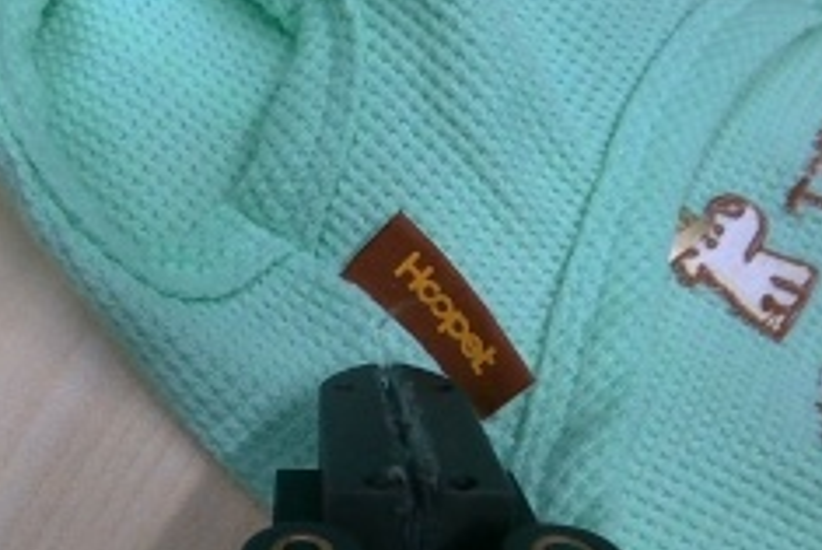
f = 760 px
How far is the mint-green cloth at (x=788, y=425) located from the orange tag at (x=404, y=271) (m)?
0.066 m
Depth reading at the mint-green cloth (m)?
0.118 m
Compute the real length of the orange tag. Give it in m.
0.030 m
